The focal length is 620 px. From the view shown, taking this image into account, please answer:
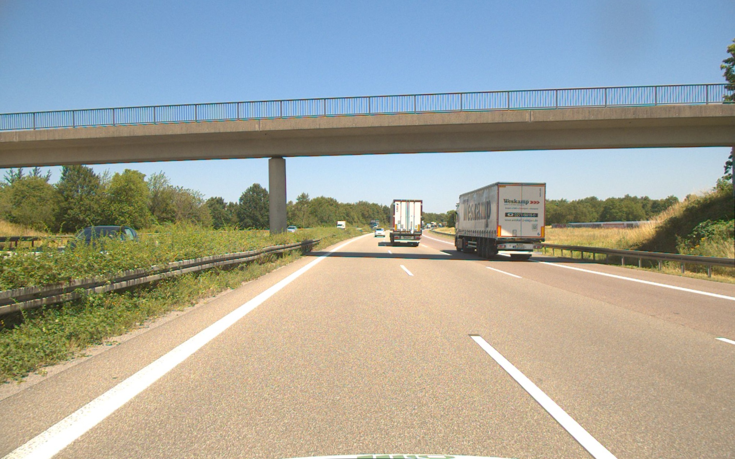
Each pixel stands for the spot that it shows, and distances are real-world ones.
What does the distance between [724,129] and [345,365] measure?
31781 mm

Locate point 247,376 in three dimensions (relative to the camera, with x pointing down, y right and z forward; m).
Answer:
(1.48, -1.29, 6.36)

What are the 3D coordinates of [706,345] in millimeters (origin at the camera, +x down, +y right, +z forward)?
(1588, 4643, 8620)

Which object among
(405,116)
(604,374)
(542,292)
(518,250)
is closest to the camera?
(604,374)

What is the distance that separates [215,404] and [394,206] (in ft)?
160

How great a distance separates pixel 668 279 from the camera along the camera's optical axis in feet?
68.1

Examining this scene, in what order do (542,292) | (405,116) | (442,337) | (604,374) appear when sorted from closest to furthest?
(604,374)
(442,337)
(542,292)
(405,116)

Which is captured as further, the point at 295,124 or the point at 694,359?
the point at 295,124

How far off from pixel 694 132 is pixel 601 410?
3131 cm

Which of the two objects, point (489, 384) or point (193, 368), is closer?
point (489, 384)

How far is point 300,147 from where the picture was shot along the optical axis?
3496 cm

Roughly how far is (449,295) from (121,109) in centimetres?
2631

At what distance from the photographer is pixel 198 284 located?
14.4 metres

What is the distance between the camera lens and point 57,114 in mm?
34707

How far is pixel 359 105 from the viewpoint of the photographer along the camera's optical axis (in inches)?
1277

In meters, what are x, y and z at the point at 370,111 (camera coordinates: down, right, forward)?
(-5.74, -0.16, 32.52)

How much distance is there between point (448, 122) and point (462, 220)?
1357cm

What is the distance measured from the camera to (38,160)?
36978mm

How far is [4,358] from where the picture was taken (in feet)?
21.6

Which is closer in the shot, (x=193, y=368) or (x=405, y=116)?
(x=193, y=368)

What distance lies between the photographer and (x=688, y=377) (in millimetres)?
6633

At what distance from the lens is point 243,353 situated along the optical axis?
753cm

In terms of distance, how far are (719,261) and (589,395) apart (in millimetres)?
19489
